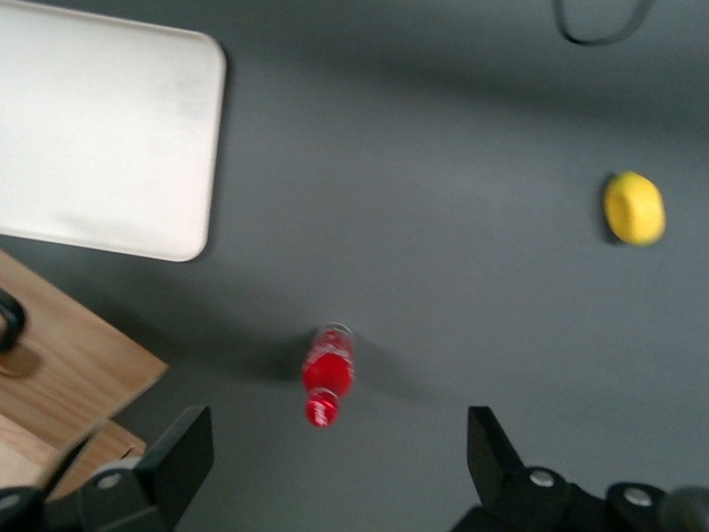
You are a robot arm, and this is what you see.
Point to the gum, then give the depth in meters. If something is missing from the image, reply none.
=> none
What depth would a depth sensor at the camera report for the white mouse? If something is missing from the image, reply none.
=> none
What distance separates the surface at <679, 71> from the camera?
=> ~0.507 m.
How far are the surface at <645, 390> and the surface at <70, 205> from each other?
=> ~0.783 m.
